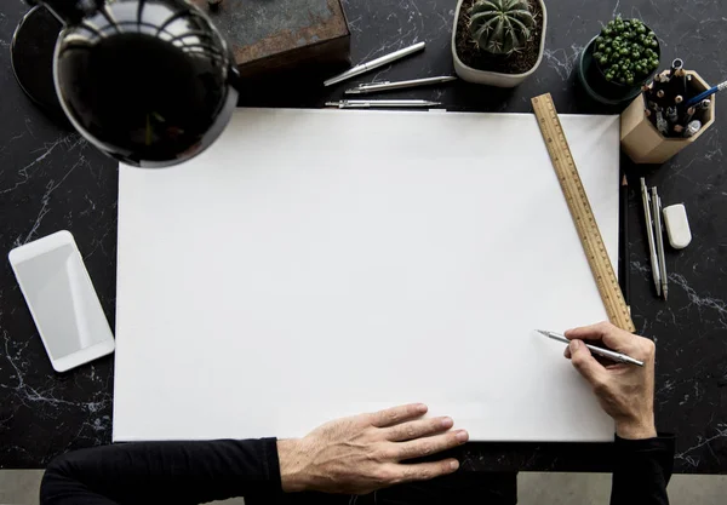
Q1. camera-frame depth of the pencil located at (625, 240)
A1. 113.2 centimetres

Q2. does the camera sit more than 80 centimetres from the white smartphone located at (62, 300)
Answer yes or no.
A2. Yes

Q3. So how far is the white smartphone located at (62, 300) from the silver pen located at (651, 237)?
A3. 72.7 centimetres

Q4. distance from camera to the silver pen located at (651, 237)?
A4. 113.8 centimetres

